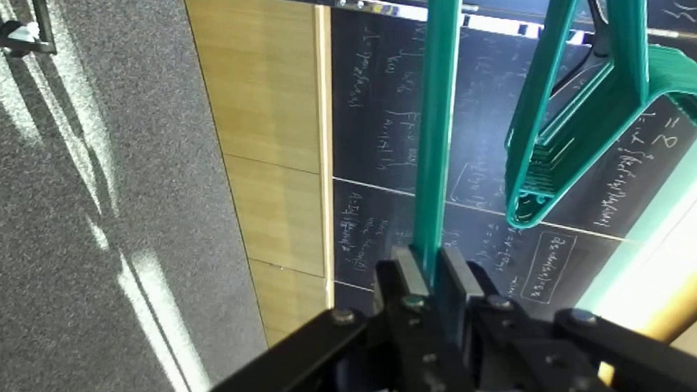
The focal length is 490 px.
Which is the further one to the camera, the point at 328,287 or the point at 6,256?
the point at 328,287

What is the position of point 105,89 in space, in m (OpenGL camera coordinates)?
(-0.906, 0.398, -1.818)

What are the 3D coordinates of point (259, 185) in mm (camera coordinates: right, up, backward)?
(-539, 64, -2961)

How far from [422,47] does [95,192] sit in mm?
1419

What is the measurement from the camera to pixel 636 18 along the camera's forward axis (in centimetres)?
60.2

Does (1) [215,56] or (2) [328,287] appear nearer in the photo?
(1) [215,56]

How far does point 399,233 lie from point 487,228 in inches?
20.19

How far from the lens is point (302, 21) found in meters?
2.098

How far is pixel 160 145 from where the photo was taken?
88.09 inches

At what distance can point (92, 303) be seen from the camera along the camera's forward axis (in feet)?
6.501

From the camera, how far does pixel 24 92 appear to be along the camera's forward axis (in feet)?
4.845

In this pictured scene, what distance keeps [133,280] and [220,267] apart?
0.962 meters

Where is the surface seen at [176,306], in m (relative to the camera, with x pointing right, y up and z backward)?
(-0.964, -0.620, -2.690)

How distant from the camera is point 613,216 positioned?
2391 mm

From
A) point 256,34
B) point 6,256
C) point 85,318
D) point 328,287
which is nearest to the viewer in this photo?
point 6,256

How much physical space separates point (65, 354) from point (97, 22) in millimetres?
1273

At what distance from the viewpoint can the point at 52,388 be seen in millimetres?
1846

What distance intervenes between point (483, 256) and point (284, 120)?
1369 millimetres

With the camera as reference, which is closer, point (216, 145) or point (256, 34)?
point (256, 34)

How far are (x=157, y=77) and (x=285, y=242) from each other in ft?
4.961

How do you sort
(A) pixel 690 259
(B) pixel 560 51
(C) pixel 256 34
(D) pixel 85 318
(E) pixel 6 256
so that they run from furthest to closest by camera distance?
(A) pixel 690 259, (C) pixel 256 34, (D) pixel 85 318, (E) pixel 6 256, (B) pixel 560 51

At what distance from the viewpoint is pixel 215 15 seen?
2.209 m

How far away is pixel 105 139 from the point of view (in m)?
1.860
